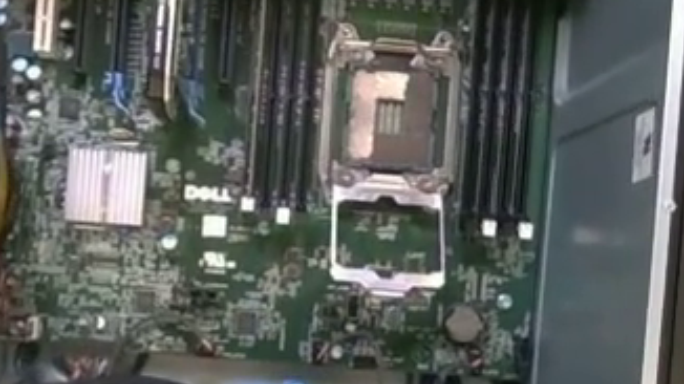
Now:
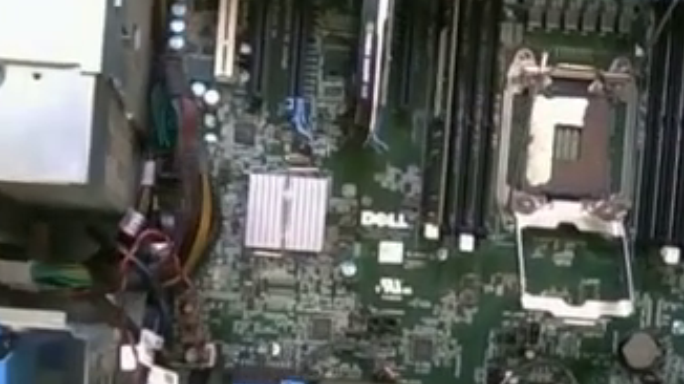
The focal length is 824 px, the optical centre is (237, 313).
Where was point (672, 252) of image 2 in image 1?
[489, 225]
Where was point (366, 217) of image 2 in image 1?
[189, 191]
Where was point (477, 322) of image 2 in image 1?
[300, 295]
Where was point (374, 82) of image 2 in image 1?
[166, 54]
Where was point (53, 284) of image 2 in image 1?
out of view
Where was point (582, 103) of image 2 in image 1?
[403, 78]
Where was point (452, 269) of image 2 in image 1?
[275, 243]
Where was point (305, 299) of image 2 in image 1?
[129, 272]
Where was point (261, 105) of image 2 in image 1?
[85, 81]
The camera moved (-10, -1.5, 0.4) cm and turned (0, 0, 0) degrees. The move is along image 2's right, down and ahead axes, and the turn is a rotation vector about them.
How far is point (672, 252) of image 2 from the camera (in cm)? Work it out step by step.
Same point in image 1: (489, 225)
Lens distortion: small
Without the rotation = (489, 225) rotated by (0, 0, 0) degrees = (489, 225)
Shift in x = 489 - 672 = -183 px
Pixels from centre = 489 - 237 = 252 px
Depth = (focal length * move right - pixels from centre * move ahead) / shift = (824 * (-10) - 252 * 0.4) / (-183) = (-8240 - 100.8) / (-183) = -8340.8 / (-183) = 45.6 cm
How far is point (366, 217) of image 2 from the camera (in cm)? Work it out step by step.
Same point in image 1: (189, 191)
Lens distortion: small
Without the rotation = (189, 191) rotated by (0, 0, 0) degrees = (189, 191)
Shift in x = 189 - 366 = -177 px
Pixels from centre = 189 - 237 = -48 px
Depth = (focal length * move right - pixels from centre * move ahead) / shift = (824 * (-10) - (-48) * 0.4) / (-177) = (-8240 - (-19.2)) / (-177) = -8220.8 / (-177) = 46.4 cm
